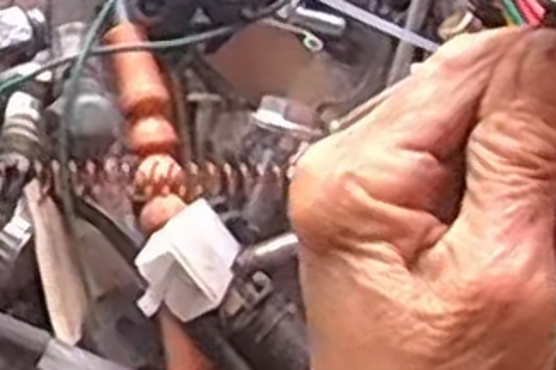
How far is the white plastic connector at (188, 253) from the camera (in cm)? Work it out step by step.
Edge pixels: (188, 204), (188, 322)
Actual span ≈ 3.3 cm
Apparent span = 322 − 204 = 118 px
Focal length ≈ 1170 px
Distance = focal length × actual span ÷ apparent span = 1170 × 3.3 ÷ 118 = 32.7 cm
